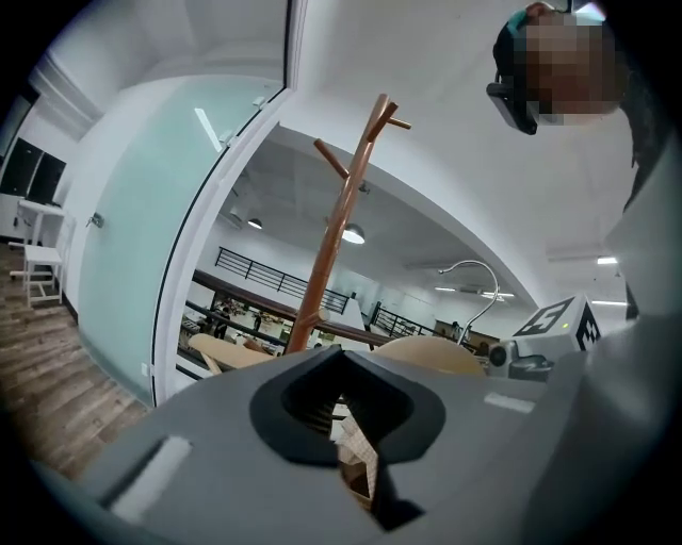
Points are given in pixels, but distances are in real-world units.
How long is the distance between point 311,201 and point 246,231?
3.173m

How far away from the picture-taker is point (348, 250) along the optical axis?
6351 millimetres

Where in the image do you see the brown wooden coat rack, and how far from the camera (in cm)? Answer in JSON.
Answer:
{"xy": [333, 234], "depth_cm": 27.8}

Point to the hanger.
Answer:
[433,358]

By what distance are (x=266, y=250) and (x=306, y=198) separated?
2.770 meters

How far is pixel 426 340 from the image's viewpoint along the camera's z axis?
0.099m

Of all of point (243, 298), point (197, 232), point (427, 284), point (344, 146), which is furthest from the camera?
point (427, 284)

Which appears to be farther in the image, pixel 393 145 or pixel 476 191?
pixel 476 191

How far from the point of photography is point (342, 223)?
28.0 cm

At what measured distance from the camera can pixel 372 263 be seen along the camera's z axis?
6559 millimetres

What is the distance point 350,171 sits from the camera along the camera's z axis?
11.17 inches

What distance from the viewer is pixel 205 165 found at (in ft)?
2.059

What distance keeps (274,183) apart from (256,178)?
63.6 cm

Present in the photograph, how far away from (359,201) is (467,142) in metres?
2.752

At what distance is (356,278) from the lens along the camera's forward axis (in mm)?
6841

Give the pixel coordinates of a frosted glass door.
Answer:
(140,246)

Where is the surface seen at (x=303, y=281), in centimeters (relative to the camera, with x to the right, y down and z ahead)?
(-150.1, 45.0, 641.3)

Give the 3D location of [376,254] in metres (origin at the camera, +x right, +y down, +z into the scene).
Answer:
(1.514, -0.648, 6.550)

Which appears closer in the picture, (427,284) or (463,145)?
(463,145)

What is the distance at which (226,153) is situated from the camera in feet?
2.163
